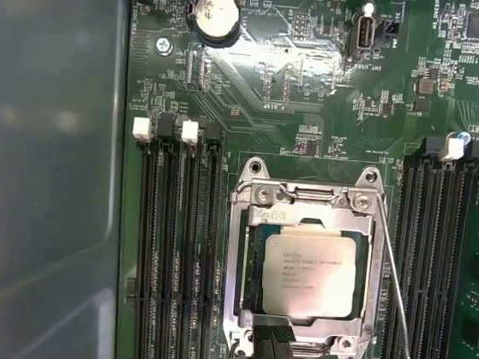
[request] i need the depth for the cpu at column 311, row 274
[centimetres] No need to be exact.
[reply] 16 cm.
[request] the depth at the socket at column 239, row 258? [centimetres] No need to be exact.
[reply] 17 cm, roughly.
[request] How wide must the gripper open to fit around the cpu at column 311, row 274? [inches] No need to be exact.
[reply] About 2 in.
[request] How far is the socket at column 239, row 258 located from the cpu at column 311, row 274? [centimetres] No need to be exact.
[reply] They're about 4 cm apart.
